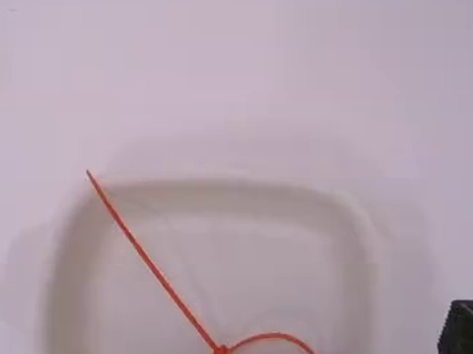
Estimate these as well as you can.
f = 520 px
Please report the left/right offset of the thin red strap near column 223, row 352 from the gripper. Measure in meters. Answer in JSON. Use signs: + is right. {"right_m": 0.016}
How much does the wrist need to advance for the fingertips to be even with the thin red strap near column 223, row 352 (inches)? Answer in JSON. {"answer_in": 5.8}
